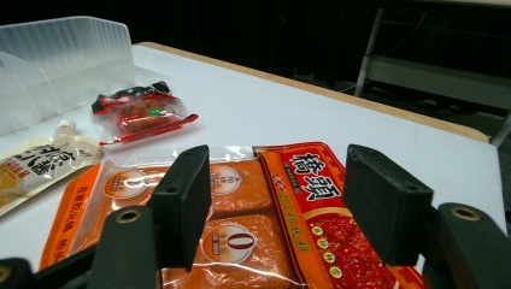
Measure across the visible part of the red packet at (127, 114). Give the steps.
Physical size ≈ 11.3 cm
Edges: (98, 122), (181, 101)
Size in the image = √((181 - 98)² + (122 - 101)²) = 86 px
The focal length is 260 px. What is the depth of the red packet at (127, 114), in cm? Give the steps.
Depth = focal length · physical size / size in the image = 260 · 11.3 / 86 = 34.2 cm
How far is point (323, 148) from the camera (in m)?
0.297
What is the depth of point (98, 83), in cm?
39.1
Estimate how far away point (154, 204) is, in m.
0.068
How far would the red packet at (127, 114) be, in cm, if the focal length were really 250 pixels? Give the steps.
Depth = focal length · physical size / size in the image = 250 · 11.3 / 86 = 32.8 cm
